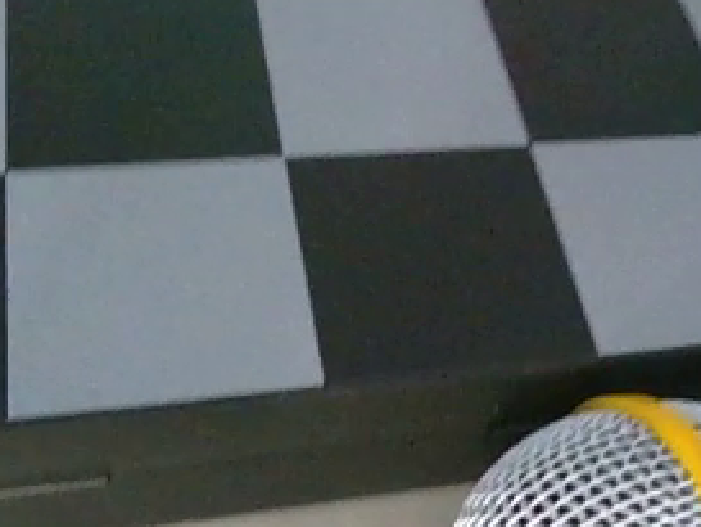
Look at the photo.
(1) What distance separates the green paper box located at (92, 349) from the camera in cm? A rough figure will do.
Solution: I don't see any green paper box in this image.
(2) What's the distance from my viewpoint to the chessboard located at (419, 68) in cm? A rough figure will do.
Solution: Around 17 centimeters
